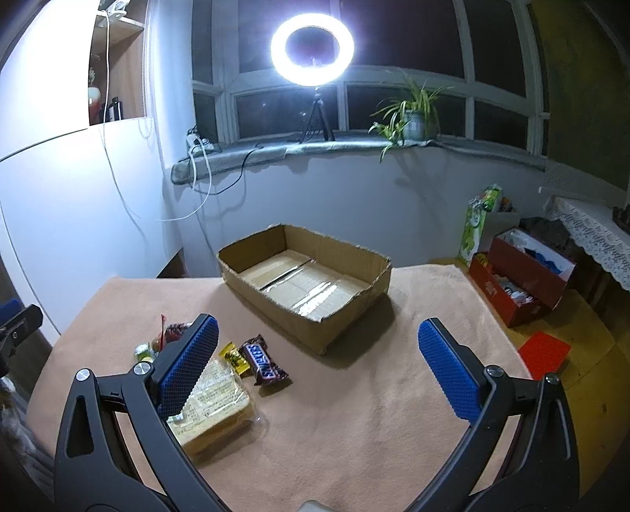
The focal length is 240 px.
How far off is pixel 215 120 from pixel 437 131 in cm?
122.6

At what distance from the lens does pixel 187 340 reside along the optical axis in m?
0.081

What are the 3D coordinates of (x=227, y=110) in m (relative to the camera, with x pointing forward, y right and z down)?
(1.247, -0.546, -0.852)

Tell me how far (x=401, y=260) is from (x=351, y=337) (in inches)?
25.29

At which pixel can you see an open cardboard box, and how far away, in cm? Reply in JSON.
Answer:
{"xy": [307, 284], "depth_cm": 41.1}

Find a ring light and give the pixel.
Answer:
(313, 43)

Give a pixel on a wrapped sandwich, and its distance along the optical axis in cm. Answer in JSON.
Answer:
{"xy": [213, 410], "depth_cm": 18.1}

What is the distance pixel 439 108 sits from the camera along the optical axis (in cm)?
124.9

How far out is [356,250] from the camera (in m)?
0.392

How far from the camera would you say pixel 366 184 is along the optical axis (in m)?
0.750

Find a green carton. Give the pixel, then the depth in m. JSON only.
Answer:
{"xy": [478, 225], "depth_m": 0.717}

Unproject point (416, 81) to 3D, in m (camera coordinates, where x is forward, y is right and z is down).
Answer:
(1.157, 0.624, -1.042)

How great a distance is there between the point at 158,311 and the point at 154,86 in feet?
2.494

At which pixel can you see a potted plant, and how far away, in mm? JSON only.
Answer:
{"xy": [414, 114], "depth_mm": 618}

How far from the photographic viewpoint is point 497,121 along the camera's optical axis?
1217mm

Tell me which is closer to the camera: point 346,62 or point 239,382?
point 239,382

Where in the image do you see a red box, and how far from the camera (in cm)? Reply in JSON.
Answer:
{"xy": [520, 284], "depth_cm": 55.8}

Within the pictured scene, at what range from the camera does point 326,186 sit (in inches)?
29.73

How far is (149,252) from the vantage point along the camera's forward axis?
656mm

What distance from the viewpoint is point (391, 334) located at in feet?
1.000

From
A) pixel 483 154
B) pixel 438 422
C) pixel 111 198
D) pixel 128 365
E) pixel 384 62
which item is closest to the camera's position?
pixel 438 422

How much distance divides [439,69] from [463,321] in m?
1.610

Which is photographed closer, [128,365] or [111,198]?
[128,365]
